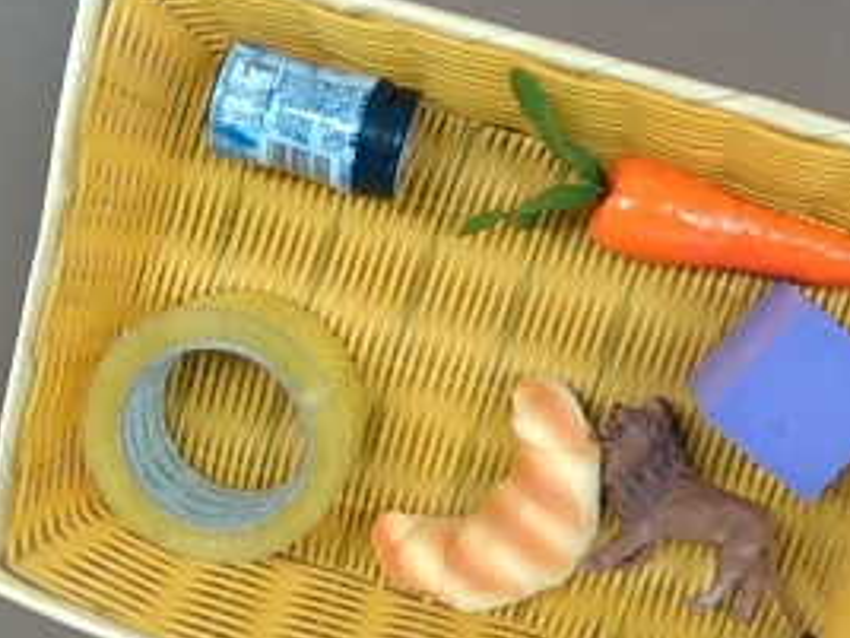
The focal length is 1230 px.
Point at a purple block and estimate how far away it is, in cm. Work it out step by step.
Pixel: (797, 395)
Edges: (742, 450), (849, 334)
Apparent span = sqrt((849 - 742)**2 + (450 - 334)**2) = 158 px
Actual span ~ 6.2 cm
Depth = focal length * actual span / apparent span = 1230 * 6.2 / 158 = 48.3 cm
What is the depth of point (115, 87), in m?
0.490
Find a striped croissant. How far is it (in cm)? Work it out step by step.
Pixel: (490, 560)
Edges: (427, 593), (588, 435)
Apparent span = sqrt((588 - 427)**2 + (593 - 435)**2) = 226 px
Actual span ~ 10.0 cm
Depth = focal length * actual span / apparent span = 1230 * 10.0 / 226 = 54.4 cm
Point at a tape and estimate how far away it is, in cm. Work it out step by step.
Pixel: (191, 515)
Edges: (187, 309), (268, 553)
Apparent span = sqrt((268 - 187)**2 + (553 - 309)**2) = 257 px
Actual span ~ 10.8 cm
Depth = focal length * actual span / apparent span = 1230 * 10.8 / 257 = 51.7 cm
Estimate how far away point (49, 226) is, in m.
0.492
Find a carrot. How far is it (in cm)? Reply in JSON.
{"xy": [664, 214], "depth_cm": 50.1}
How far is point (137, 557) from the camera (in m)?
0.563
